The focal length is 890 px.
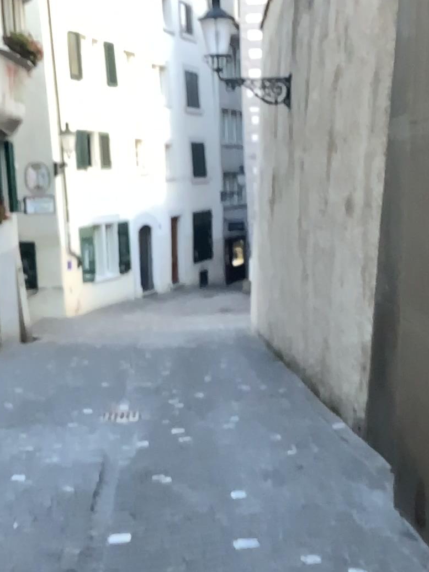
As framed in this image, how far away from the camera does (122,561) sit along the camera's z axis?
377 centimetres

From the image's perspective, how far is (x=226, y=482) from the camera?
15.8 ft

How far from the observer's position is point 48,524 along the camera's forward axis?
14.1 ft

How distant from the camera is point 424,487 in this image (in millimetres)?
3853
